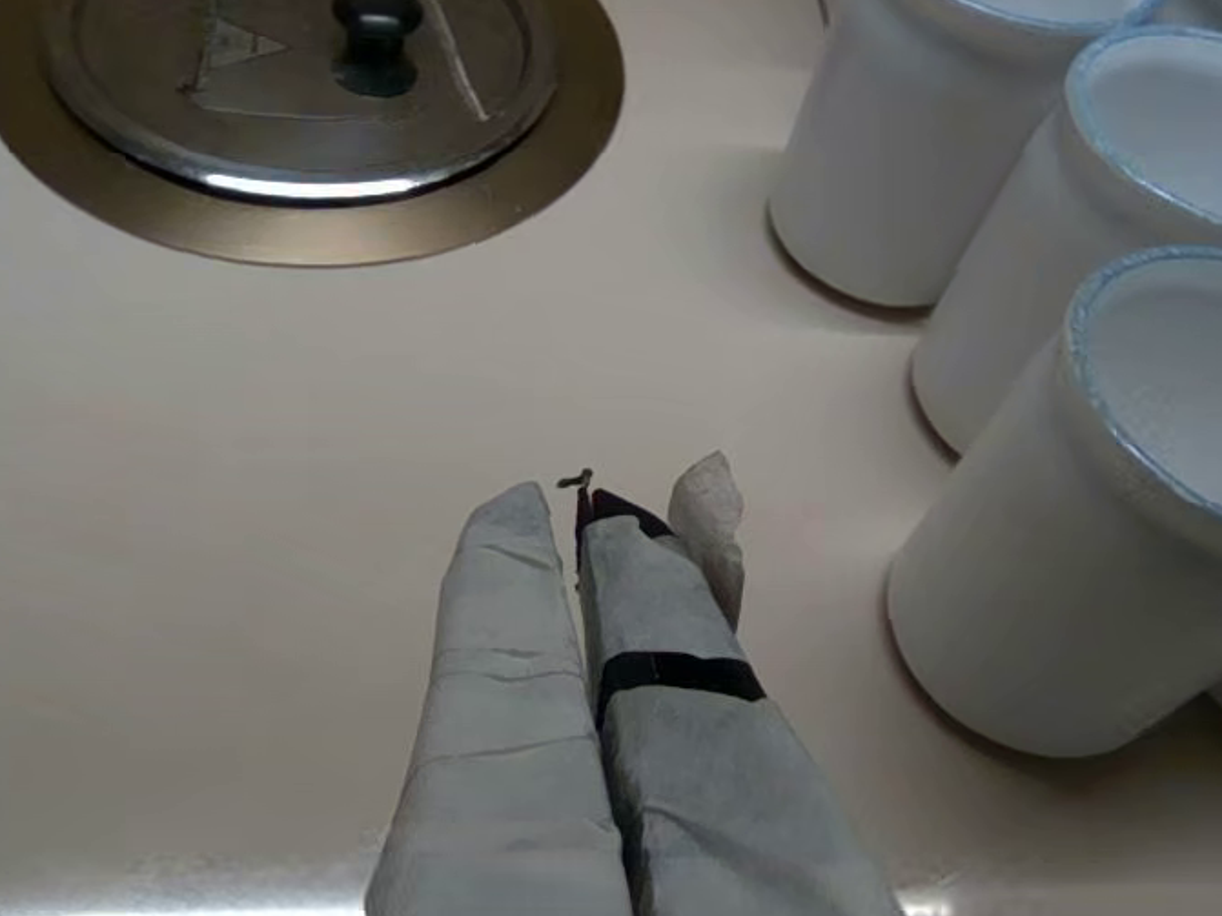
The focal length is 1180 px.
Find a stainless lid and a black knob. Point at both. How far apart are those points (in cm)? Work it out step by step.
Stainless lid: at (301, 59), depth ≈ 51.2 cm
Black knob: at (374, 4), depth ≈ 50.7 cm
Difference in the image plane ≈ 3.9 cm
Depth difference = 51.2 − 50.7 = 0.5 cm
Total distance = √(difference in the image plane² + depth difference²) = √(3.9² + 0.5²) = 3.9 cm
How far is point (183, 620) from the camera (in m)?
0.380
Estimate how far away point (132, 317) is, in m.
0.440
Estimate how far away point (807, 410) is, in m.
0.452
